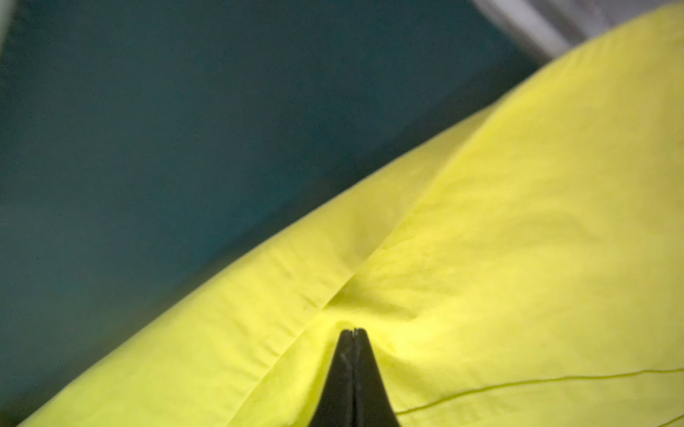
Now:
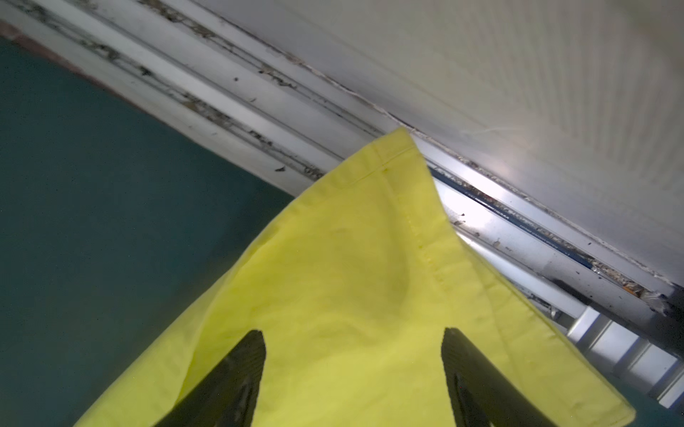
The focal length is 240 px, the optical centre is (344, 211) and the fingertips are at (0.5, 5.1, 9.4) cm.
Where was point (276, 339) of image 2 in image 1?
[473, 221]
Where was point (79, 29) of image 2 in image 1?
out of view
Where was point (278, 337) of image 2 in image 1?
[475, 219]
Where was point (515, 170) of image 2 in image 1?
out of view
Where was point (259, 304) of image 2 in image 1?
[458, 179]
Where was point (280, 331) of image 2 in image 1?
[479, 213]
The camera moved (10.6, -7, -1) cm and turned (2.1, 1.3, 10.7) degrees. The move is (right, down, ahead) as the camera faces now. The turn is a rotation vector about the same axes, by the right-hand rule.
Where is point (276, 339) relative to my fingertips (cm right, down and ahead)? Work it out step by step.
In image 1: (473, 221)
Lens distortion: small
With the camera's turn undone = (473, 221) rotated by (-2.1, -1.3, -10.7) degrees = (467, 206)
Parallax in x = 467 - 276 = 191 px
Pixels from centre = 467 - 344 = 123 px
Depth = (focal length × move right - pixels from centre × move ahead) / parallax = (240 × 10.6 - 123 × (-1)) / 191 = (2544 - (-123)) / 191 = 2667 / 191 = 14.0 cm
Right of the camera ≈ -3.9 cm
Down from the camera ≈ 6.9 cm
Offset = (right, down, depth) - fingertips = (-3.9, 6.9, 14.0) - (0.5, 5.1, 9.4) = (-4.4, 1.8, 4.6) cm
Between the fingers? no
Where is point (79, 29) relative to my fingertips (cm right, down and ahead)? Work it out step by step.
In image 1: out of view, so can't triangulate
Estimated depth ≈ 13.7 cm
Right of the camera ≈ -15.2 cm
Down from the camera ≈ -9.7 cm
Offset = (right, down, depth) - fingertips = (-15.2, -9.7, 13.7) - (0.5, 5.1, 9.4) = (-15.7, -14.8, 4.3) cm
Between the fingers? no
